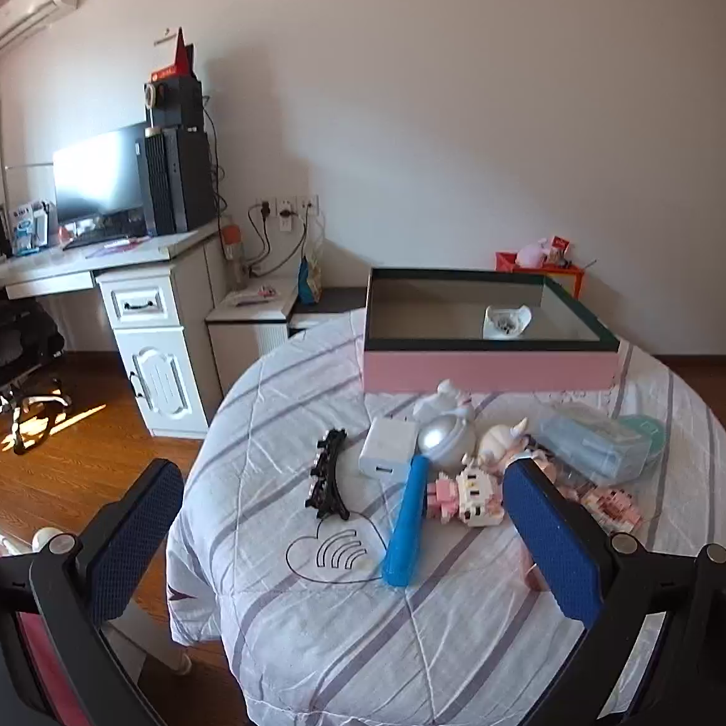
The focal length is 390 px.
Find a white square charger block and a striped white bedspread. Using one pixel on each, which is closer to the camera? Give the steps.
White square charger block: pixel (388, 451), depth ≈ 27.9 cm
Striped white bedspread: pixel (340, 660), depth ≈ 15.6 cm
Depths: 15.6 < 27.9
Closer to the camera: striped white bedspread
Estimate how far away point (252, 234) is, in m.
1.500
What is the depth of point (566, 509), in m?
0.076
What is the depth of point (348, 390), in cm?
38.6
